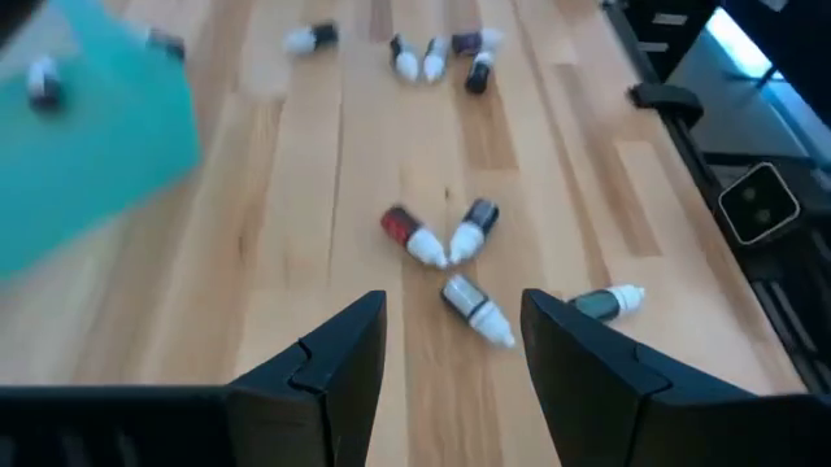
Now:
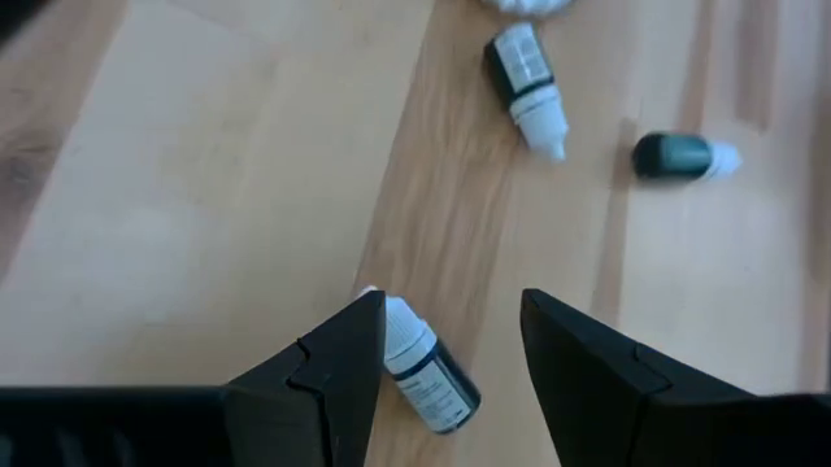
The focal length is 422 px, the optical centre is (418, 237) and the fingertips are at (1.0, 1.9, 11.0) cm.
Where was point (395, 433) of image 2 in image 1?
out of view
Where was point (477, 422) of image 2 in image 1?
out of view
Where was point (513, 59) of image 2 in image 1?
[457, 297]
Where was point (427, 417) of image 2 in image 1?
out of view
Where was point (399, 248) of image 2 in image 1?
[431, 446]
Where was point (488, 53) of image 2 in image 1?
[443, 298]
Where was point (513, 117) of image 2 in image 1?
[473, 328]
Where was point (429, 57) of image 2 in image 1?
[409, 311]
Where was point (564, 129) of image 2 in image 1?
[507, 324]
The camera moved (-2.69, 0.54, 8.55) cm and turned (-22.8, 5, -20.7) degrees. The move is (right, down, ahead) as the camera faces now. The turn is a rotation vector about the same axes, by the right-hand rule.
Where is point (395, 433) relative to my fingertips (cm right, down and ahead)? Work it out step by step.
In image 1: out of view, so can't triangulate
Depth by eye ≈ 13.3 cm
Right of the camera = (x - centre x) * depth / focal length = (395 - 418) * 13.3 / 422 = -0.7 cm
Down from the camera = (y - centre y) * depth / focal length = (433 - 237) * 13.3 / 422 = 6.2 cm
From the fingertips = (right, down, depth) - fingertips = (-0.7, 6.2, 13.3) - (1.0, 1.9, 11.0) = (-1.7, 4.3, 2.3) cm
Would closing now pinch that exact spot? no
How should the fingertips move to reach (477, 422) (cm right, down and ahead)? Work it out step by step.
In image 1: out of view, so can't triangulate
Depth by eye ≈ 14.3 cm
Right of the camera = (x - centre x) * depth / focal length = (477 - 418) * 14.3 / 422 = 2.0 cm
Down from the camera = (y - centre y) * depth / focal length = (422 - 237) * 14.3 / 422 = 6.3 cm
From the fingertips = (right, down, depth) - fingertips = (2.0, 6.3, 14.3) - (1.0, 1.9, 11.0) = (1.0, 4.4, 3.3) cm
Would closing now pinch that exact spot? no
